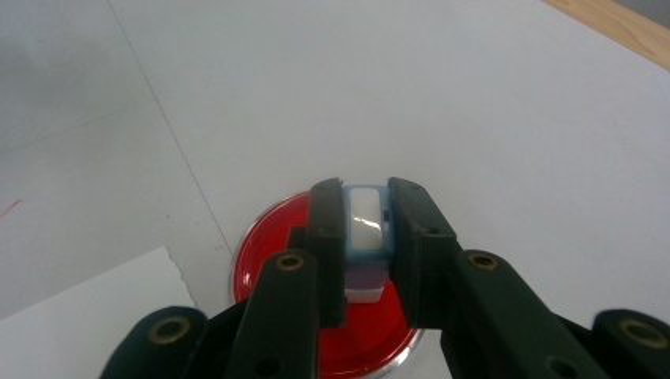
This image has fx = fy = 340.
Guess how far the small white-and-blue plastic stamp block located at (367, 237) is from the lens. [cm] 8.8 centimetres
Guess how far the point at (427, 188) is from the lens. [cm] 17.4 centimetres
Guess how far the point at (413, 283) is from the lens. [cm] 7.5 centimetres
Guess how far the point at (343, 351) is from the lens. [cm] 12.0 centimetres
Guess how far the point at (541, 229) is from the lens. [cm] 16.3 centimetres
